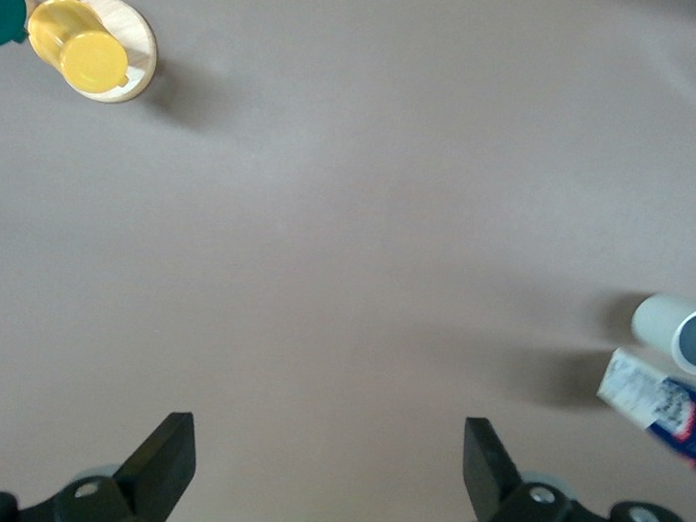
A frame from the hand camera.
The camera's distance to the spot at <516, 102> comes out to 61cm.
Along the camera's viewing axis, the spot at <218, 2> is 61cm out.
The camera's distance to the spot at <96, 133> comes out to 64cm.
